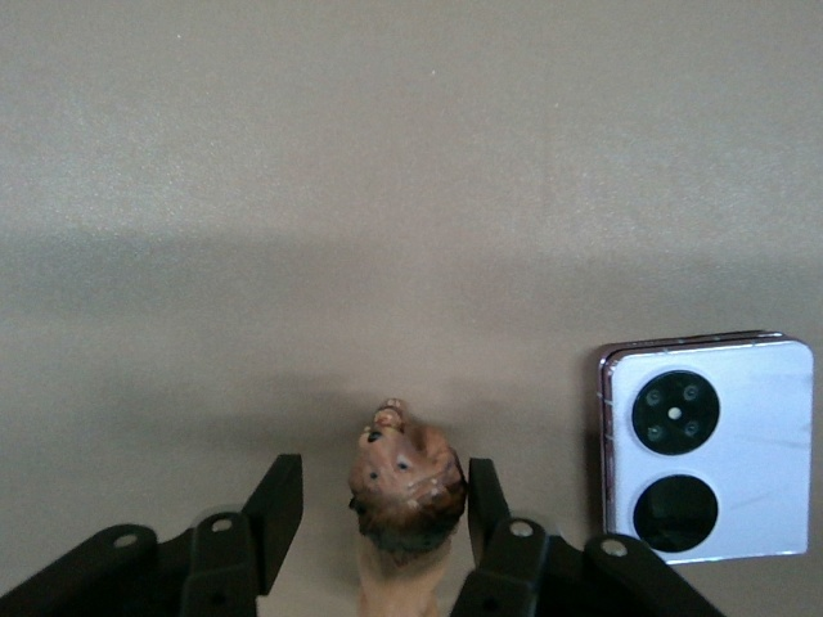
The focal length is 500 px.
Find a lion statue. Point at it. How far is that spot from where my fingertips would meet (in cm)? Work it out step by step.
Where the fingertips would meet: at (384, 502), depth ≈ 16.4 cm
Lion statue: at (405, 496), depth ≈ 12.7 cm
Ahead = object depth - fingertip depth = 12.7 - 16.4 = -3.7 cm
Right of the fingertips ≈ 0.8 cm
Down from the fingertips ≈ -1.6 cm
Total distance = √(ahead² + right² + down²) = √((-3.7)² + 0.8² + (-1.6)²) = 4.1 cm
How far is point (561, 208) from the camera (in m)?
0.180
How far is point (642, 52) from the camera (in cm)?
17.2
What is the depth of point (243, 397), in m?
0.192
